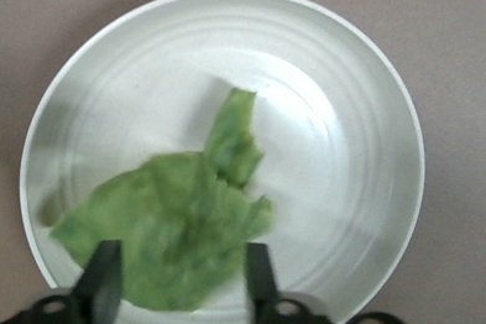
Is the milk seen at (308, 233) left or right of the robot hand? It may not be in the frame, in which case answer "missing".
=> missing
